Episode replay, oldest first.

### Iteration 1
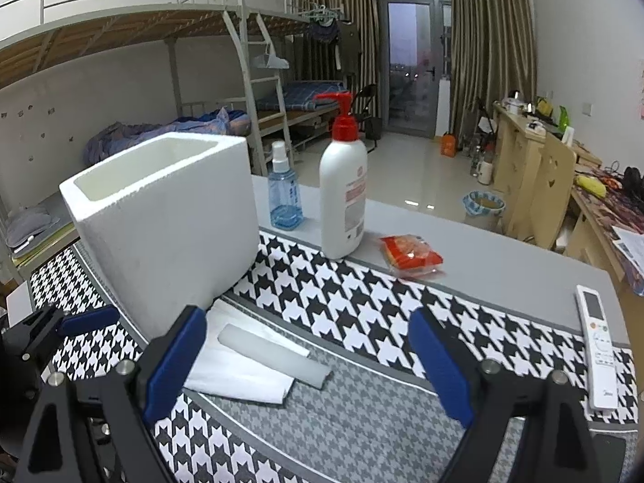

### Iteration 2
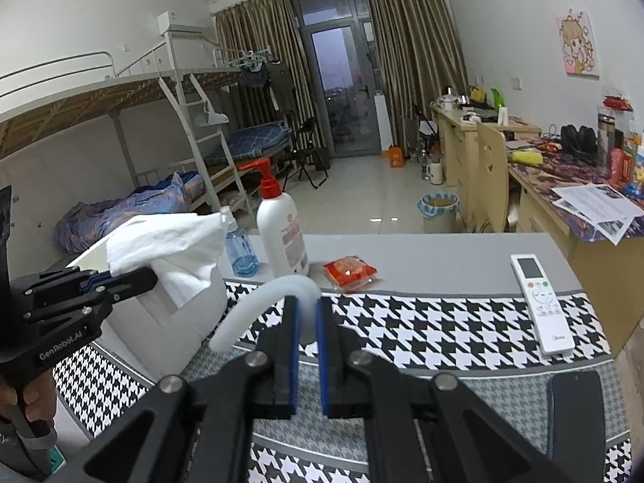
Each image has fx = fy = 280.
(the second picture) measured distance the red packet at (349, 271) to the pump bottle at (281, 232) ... 11.5cm
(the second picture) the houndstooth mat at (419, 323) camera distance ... 31.8cm
